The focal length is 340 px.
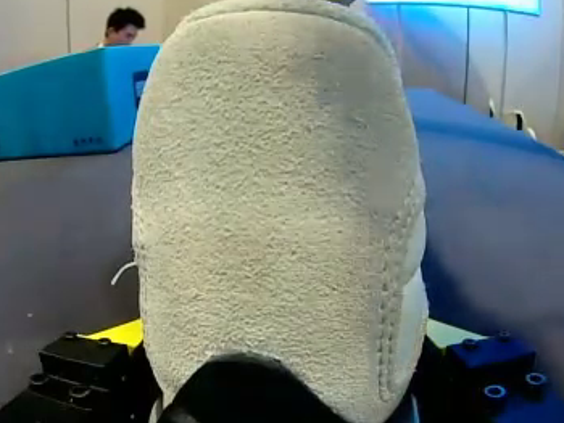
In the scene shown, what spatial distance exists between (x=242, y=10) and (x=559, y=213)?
307 mm

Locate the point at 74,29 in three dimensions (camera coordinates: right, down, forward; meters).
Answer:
(-1.517, -1.287, 1.877)

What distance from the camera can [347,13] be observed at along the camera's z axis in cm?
6.3

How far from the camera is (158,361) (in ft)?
0.23

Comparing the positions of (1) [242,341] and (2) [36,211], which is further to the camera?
(2) [36,211]

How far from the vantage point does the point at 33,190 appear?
30.4 centimetres

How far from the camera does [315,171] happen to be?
0.205 ft

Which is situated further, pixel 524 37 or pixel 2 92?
pixel 524 37

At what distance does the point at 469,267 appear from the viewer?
179 mm

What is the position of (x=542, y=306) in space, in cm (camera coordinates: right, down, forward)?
(14.0, 5.4, 14.0)

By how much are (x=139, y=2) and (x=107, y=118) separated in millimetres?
2478

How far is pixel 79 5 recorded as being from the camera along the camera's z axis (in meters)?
1.82

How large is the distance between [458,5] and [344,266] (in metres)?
2.00

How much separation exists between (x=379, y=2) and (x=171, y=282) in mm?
2144

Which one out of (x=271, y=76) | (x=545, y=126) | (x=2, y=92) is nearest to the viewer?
(x=271, y=76)

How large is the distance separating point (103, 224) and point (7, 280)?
0.300ft

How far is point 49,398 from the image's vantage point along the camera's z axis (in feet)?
0.18

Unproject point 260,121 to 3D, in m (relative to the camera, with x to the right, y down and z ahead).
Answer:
(-0.004, -0.017, 0.061)

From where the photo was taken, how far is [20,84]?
0.36 meters

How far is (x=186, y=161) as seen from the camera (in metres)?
0.06

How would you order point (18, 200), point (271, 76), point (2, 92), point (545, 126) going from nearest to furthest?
point (271, 76)
point (18, 200)
point (2, 92)
point (545, 126)

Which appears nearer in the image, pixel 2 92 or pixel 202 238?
pixel 202 238
